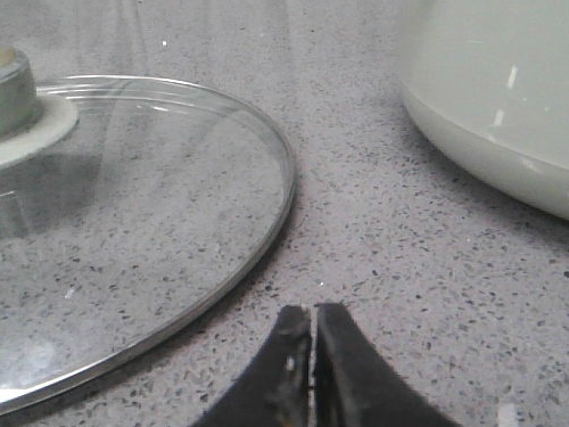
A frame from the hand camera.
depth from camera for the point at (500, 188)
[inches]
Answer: 8.5 inches or so.
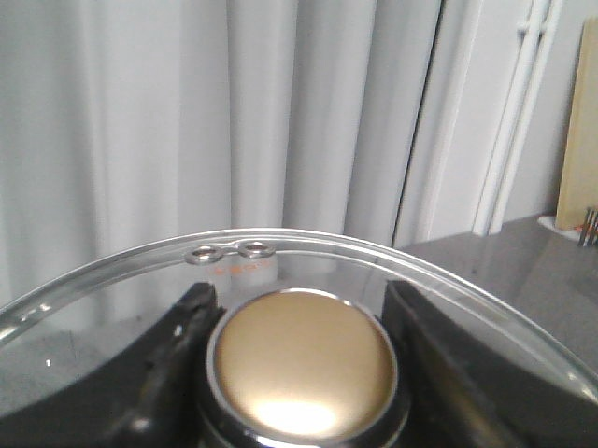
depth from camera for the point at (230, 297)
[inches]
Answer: 8.2 inches or so.
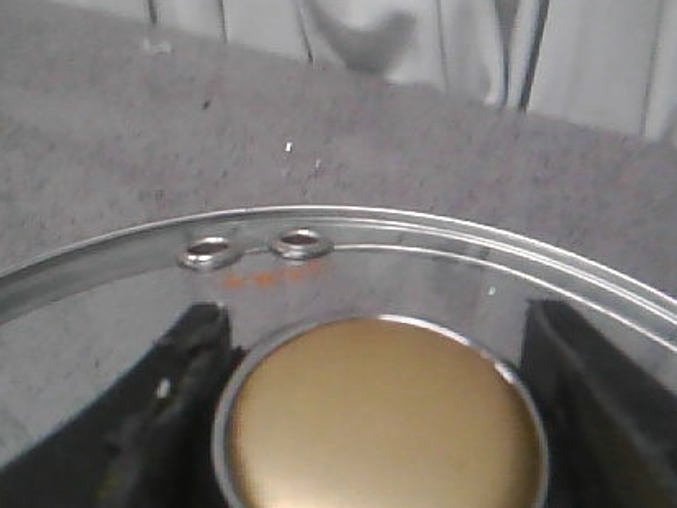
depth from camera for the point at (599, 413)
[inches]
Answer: 3.2 inches or so.
